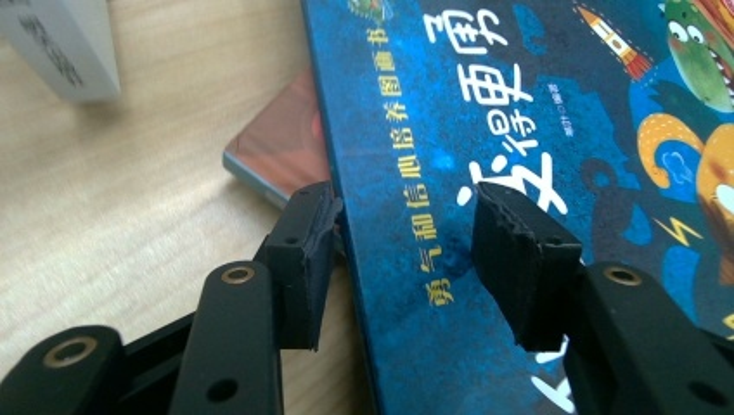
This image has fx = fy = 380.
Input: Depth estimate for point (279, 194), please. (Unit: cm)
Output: Point (279, 194) has a depth from the camera of 10.6 centimetres.
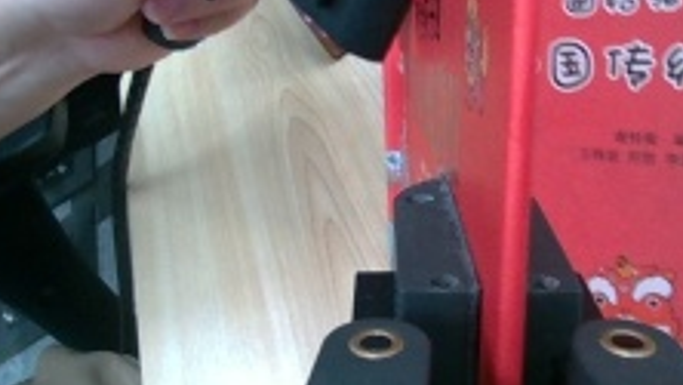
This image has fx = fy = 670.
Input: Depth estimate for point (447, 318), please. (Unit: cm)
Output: Point (447, 318) has a depth from the camera of 7.9 centimetres.
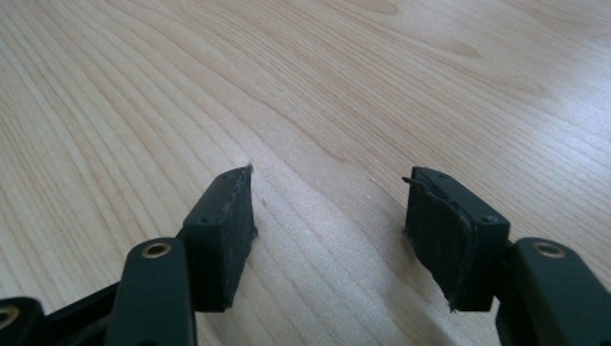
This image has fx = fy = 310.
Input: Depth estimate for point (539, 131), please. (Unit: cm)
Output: Point (539, 131) has a depth from the camera of 13.0 centimetres.
